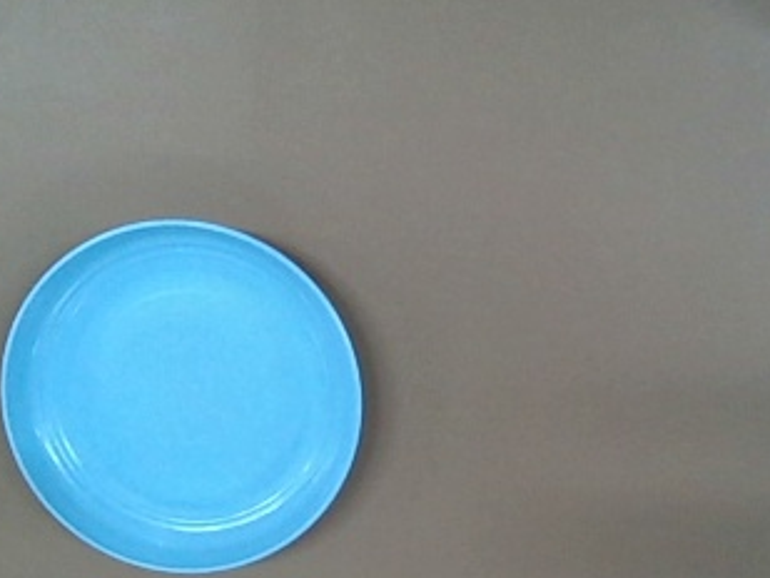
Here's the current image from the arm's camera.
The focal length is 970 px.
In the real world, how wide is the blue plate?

around 198 millimetres

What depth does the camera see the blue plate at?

around 545 millimetres

